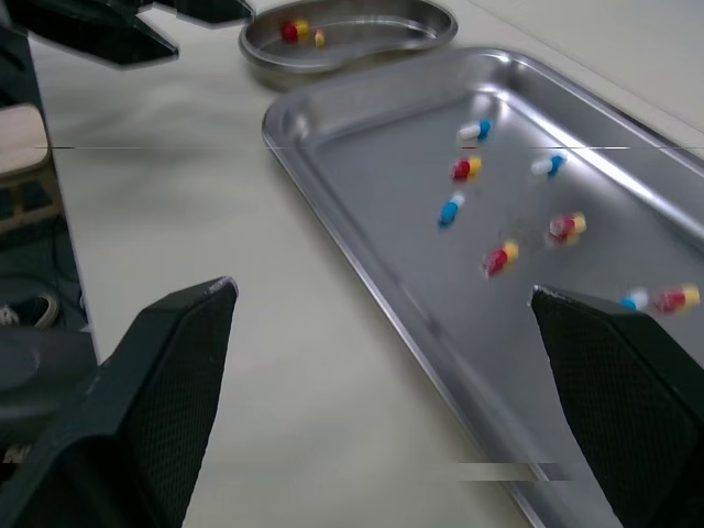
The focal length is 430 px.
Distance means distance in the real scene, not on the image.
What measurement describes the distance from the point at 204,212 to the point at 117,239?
4.7cm

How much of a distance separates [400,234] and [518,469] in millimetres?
124

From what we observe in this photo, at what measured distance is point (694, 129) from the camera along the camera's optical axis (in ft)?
0.96

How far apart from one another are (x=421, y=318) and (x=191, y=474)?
11.9cm

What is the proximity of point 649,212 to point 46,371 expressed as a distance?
0.44 m

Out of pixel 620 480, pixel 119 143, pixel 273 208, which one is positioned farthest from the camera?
pixel 119 143

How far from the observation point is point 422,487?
15.2 centimetres

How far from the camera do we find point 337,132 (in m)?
0.28

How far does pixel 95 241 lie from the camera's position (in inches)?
8.87

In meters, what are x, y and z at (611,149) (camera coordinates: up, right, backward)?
(0.073, 0.164, -0.266)

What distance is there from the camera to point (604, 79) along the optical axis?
33.2 cm

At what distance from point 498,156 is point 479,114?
4.6 cm

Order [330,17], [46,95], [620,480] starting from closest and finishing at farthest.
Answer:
[620,480], [46,95], [330,17]

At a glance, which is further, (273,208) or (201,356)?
(273,208)

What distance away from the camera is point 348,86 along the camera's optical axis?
285 mm

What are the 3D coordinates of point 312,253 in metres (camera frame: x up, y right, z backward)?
(0.006, -0.019, -0.219)

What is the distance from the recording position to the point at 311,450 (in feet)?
0.53

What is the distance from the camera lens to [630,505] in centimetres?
6.7

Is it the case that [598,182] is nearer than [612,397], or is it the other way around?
[612,397]

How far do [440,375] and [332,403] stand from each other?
0.147ft

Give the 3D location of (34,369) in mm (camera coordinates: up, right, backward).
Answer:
(-80, -246, -330)

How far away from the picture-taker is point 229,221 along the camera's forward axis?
232 mm

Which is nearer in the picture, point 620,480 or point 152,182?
point 620,480
